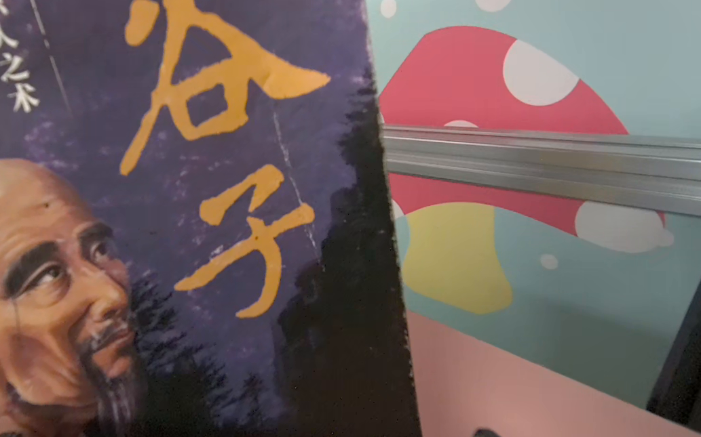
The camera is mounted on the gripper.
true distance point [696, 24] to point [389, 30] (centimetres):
19.3
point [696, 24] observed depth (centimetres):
29.5
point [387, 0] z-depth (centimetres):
39.3
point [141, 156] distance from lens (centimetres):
8.8
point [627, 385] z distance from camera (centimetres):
39.7
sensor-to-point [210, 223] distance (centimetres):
9.9
